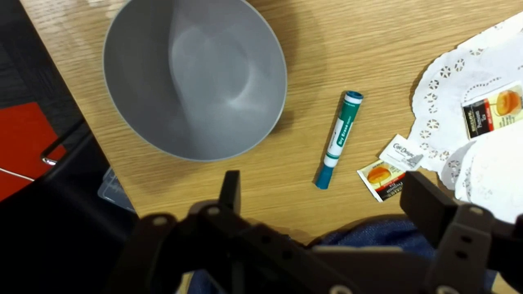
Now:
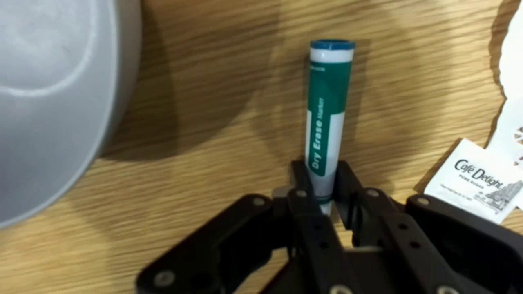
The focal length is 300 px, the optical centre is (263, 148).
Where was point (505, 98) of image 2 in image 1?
[415, 118]
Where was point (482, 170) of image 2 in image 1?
[405, 148]
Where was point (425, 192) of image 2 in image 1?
[379, 157]
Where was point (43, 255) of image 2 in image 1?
[192, 179]
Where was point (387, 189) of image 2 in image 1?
[363, 155]
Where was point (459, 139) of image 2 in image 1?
[395, 134]
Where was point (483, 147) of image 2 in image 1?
[406, 138]
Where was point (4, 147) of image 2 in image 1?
[205, 128]
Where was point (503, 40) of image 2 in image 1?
[414, 95]
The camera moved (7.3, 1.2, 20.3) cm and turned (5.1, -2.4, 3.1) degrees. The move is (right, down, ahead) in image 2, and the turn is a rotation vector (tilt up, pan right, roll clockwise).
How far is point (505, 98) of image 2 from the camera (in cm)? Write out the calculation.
Match in image 1: (415, 118)
Lens distortion: small
With the camera's turn undone = (415, 118) rotated by (-5.1, 2.4, -3.1) degrees = (429, 136)
Disparity in x = 429 - 505 = -76 px
Pixels from centre = 429 - 263 = 166 px
Depth = (focal length * move right - pixels from centre * move ahead) / disparity = (300 * 7.3 - 166 * 20.3) / (-76) = (2190 - 3369.8) / (-76) = -1179.8 / (-76) = 15.5 cm
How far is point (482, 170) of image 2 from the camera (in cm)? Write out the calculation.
Match in image 1: (405, 148)
Lens distortion: small
With the camera's turn undone = (405, 148) rotated by (-5.1, 2.4, -3.1) degrees = (422, 167)
Disparity in x = 422 - 482 = -60 px
Pixels from centre = 422 - 263 = 159 px
Depth = (focal length * move right - pixels from centre * move ahead) / disparity = (300 * 7.3 - 159 * 20.3) / (-60) = (2190 - 3227.7) / (-60) = -1037.7 / (-60) = 17.3 cm
